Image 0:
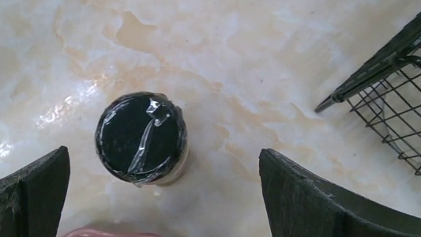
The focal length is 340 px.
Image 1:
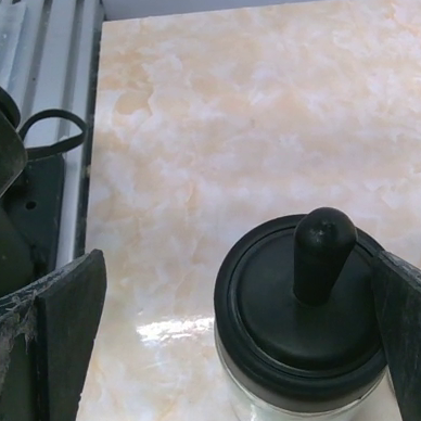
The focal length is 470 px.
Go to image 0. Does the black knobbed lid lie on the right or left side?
left
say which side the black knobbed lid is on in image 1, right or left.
right
